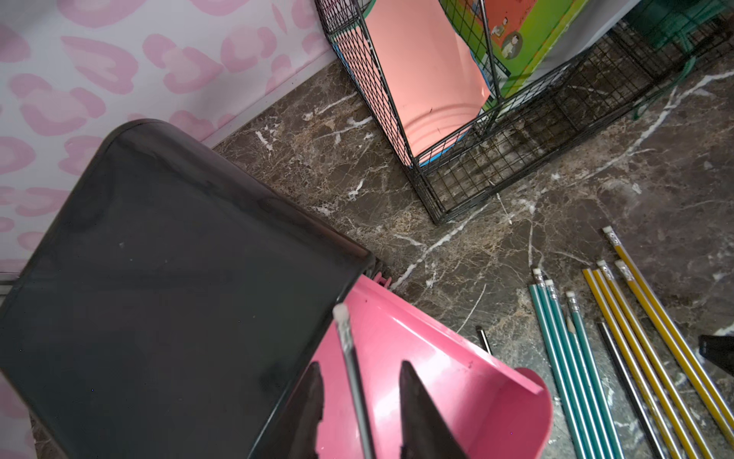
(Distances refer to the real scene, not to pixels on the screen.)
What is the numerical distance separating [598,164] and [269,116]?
416mm

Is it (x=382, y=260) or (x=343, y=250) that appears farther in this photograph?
(x=382, y=260)

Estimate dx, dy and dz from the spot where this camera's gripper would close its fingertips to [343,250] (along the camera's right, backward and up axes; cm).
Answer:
(-0.8, -4.7, 4.0)

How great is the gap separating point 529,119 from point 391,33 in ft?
0.643

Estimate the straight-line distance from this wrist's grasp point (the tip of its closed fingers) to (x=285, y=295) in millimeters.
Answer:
57

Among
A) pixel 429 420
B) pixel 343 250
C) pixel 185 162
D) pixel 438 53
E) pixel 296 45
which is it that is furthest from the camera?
pixel 296 45

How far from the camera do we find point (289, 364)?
0.127 m

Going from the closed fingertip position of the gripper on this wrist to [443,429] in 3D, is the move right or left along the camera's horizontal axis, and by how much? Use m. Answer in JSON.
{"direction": "right", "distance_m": 0.021}

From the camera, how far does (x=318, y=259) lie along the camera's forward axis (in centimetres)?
13.8

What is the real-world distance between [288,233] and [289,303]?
0.036m

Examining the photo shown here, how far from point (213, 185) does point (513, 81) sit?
0.970 ft

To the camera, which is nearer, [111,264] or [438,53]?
[111,264]

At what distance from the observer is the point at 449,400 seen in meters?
0.190

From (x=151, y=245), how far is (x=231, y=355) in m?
0.081

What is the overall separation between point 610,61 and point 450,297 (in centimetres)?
31.7

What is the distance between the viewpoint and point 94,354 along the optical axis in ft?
0.495

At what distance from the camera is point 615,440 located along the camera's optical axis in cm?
24.0

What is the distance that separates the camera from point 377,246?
1.038 feet

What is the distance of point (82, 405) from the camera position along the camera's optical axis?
0.483 feet

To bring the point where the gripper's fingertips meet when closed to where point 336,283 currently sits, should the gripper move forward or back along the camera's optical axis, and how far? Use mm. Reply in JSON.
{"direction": "forward", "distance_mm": 37}

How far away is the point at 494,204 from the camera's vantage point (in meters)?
0.299

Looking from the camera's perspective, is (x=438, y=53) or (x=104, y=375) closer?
(x=104, y=375)

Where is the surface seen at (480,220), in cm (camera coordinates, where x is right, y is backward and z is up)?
(14.1, -29.9, 1.0)

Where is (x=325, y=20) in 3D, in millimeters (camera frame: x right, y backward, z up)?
(-45, -350, 266)

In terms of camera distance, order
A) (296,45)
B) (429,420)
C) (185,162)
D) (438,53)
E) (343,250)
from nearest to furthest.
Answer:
(429,420) → (343,250) → (185,162) → (438,53) → (296,45)

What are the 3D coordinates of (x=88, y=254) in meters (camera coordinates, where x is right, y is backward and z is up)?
(-0.171, -0.163, -0.015)

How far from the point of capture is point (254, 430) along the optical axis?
12.5cm
